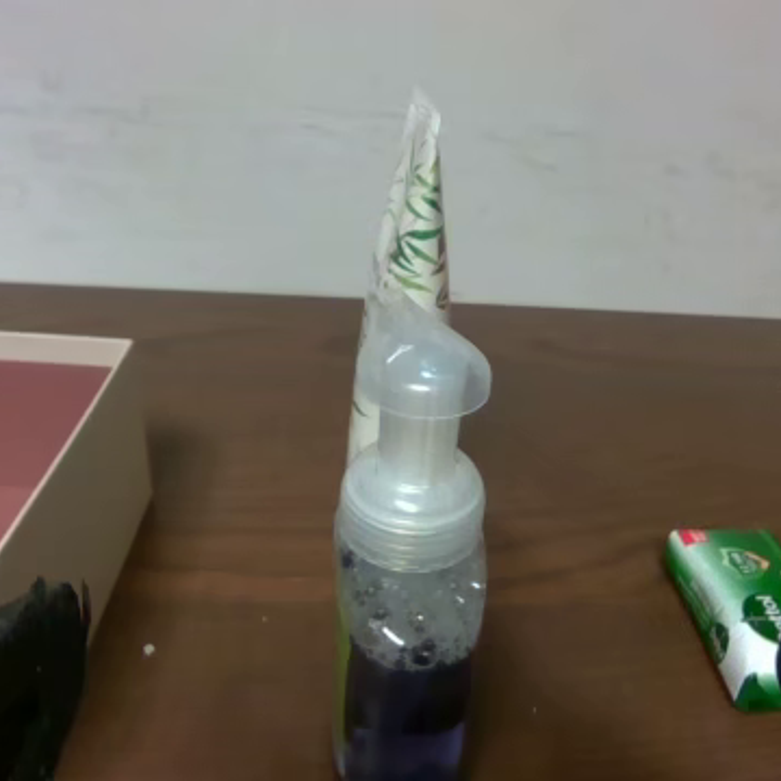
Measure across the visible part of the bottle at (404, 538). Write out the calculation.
Actual size ~ 4.1 cm
Opposite edges: (336, 537), (482, 540)
Size in pixels = sqrt((482 - 336)**2 + (540 - 537)**2) = 146 px
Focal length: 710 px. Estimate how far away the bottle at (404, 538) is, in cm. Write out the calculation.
Depth = focal length * actual size / size in pixels = 710 * 4.1 / 146 = 19.9 cm
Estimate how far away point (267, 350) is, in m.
0.521
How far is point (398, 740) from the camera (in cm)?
20.9
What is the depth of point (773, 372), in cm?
56.4
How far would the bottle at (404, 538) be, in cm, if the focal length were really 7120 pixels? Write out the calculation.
Depth = focal length * actual size / size in pixels = 7120 * 4.1 / 146 = 199.9 cm
